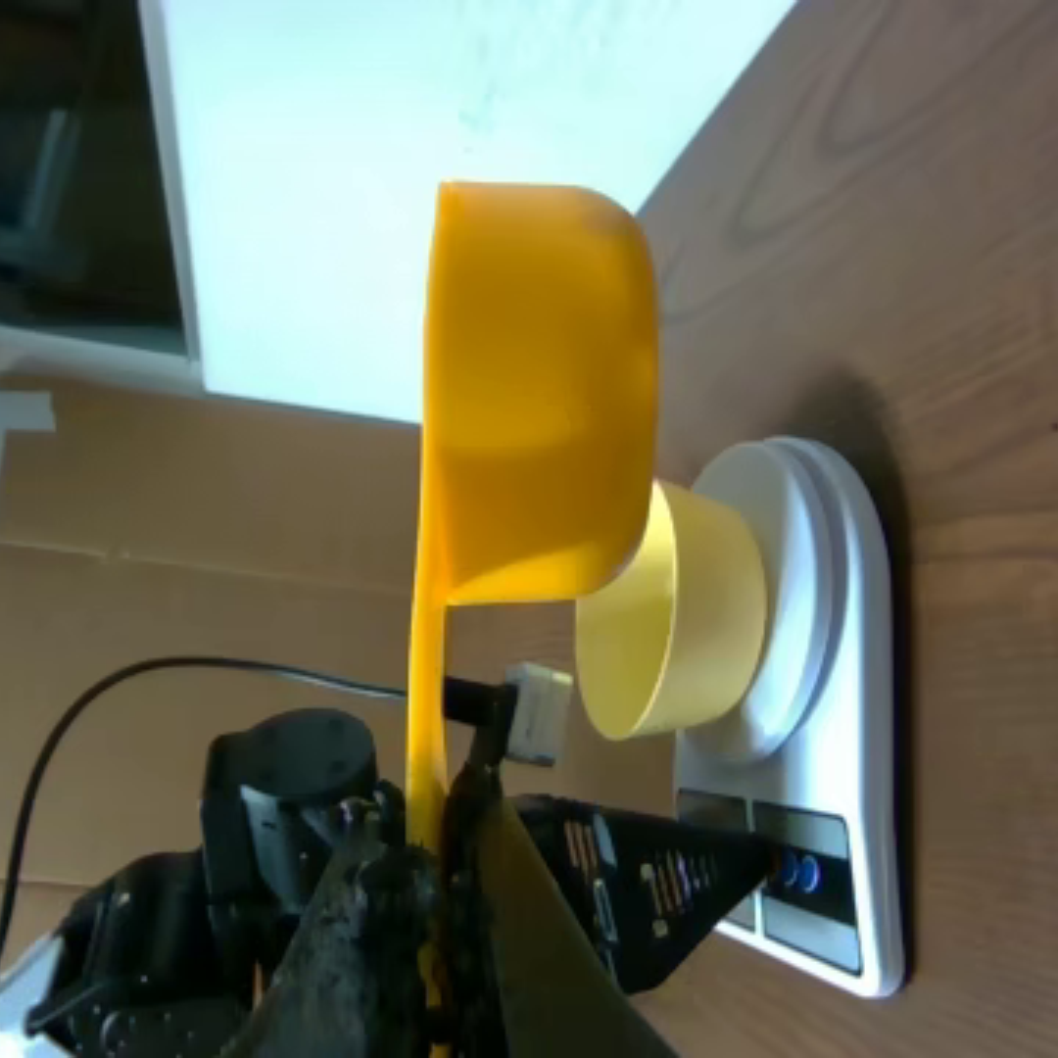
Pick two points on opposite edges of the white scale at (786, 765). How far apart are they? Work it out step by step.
True span ≈ 21.3 cm
Edge pixels: (773, 439), (794, 964)
Apparent span = √((794 - 773)² + (964 - 439)²) = 525 px
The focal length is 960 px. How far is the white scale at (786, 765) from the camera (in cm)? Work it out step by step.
Distance from the camera = focal length · true span / apparent span = 960 · 21.3 / 525 = 38.9 cm
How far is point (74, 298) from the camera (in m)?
1.214
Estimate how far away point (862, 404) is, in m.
0.405
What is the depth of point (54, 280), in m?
1.214
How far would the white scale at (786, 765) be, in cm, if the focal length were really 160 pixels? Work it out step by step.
Distance from the camera = focal length · true span / apparent span = 160 · 21.3 / 525 = 6.5 cm
